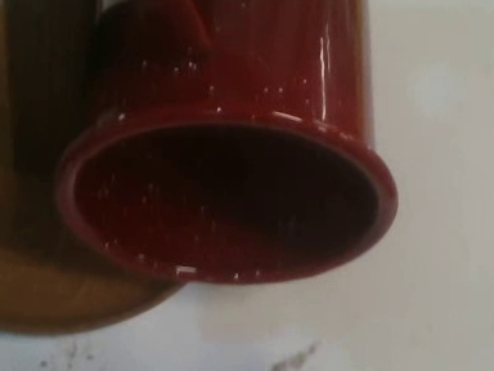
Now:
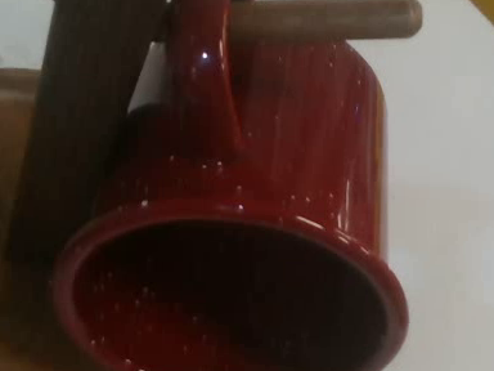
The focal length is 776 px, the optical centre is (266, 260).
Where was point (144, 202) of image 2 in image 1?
[122, 116]
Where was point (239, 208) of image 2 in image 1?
[216, 109]
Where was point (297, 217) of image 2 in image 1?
[272, 111]
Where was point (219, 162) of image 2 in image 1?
[190, 63]
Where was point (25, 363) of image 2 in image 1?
[52, 268]
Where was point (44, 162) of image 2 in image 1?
[28, 79]
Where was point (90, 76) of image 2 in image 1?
out of view
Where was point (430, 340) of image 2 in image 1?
[443, 192]
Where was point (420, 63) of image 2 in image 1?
out of view
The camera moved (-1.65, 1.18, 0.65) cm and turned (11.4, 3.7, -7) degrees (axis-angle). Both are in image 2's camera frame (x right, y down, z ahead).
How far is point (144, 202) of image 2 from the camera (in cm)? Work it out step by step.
Match in image 1: (122, 116)
Lens distortion: small
With the camera's turn undone = (122, 116) rotated by (-11.4, -3.7, 7) degrees = (82, 251)
Shift in x = 82 - 144 = -62 px
Pixels from centre = 82 - 266 = -184 px
Depth = (focal length * move right - pixels from centre * move ahead) / shift = (776 * (-1.65) - (-184) * 0.65) / (-62) = (-1280.4 - (-119.6)) / (-62) = -1160.8 / (-62) = 18.7 cm
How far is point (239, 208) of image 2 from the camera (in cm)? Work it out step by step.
Match in image 1: (216, 109)
Lens distortion: small
With the camera's turn undone = (216, 109) rotated by (-11.4, -3.7, 7) degrees = (176, 257)
Shift in x = 176 - 239 = -63 px
Pixels from centre = 176 - 266 = -90 px
Depth = (focal length * move right - pixels from centre * move ahead) / shift = (776 * (-1.65) - (-90) * 0.65) / (-63) = (-1280.4 - (-58.5)) / (-63) = -1221.9 / (-63) = 19.4 cm
